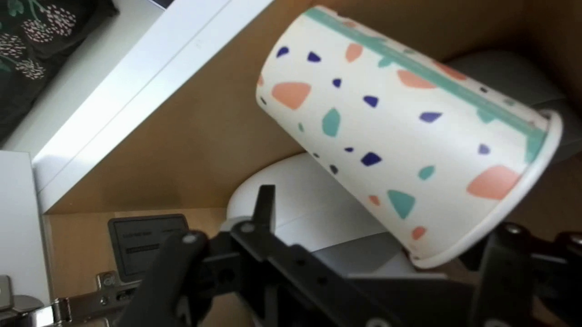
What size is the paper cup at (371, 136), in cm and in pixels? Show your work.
True size ≈ 12.1 cm
Edges: (258, 85), (517, 203)
Apparent size = √((517 − 258)² + (203 − 85)²) = 285 px
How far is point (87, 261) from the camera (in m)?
0.262
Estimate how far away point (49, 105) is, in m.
1.019
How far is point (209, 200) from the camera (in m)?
0.380
